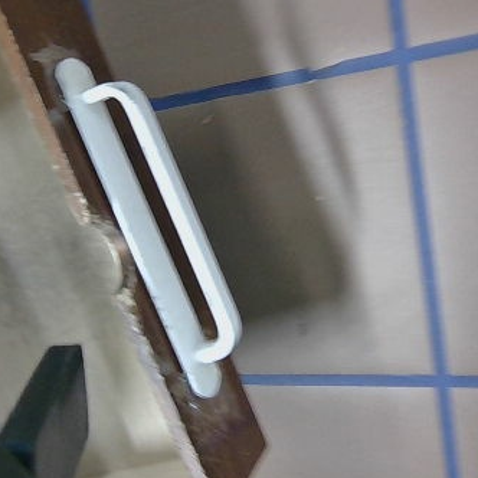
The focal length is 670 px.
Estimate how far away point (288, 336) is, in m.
0.529
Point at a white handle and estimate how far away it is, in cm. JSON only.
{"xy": [84, 95], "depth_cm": 35.3}
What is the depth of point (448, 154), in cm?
44.7
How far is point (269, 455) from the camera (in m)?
0.563
